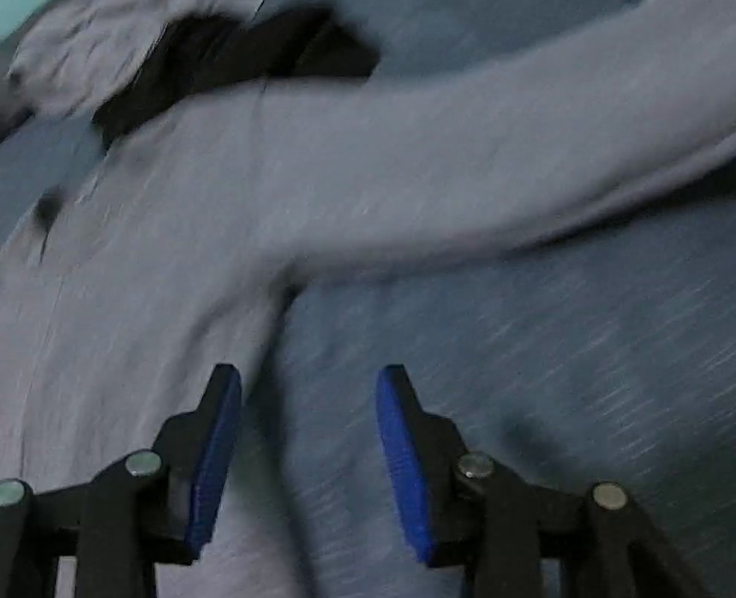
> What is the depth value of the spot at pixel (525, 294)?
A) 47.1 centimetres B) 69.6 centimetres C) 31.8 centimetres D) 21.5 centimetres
D
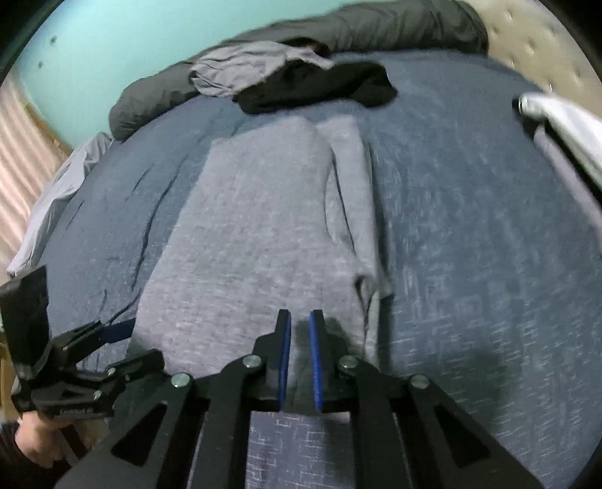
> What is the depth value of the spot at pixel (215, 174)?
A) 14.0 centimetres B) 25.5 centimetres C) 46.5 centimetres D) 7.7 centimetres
B
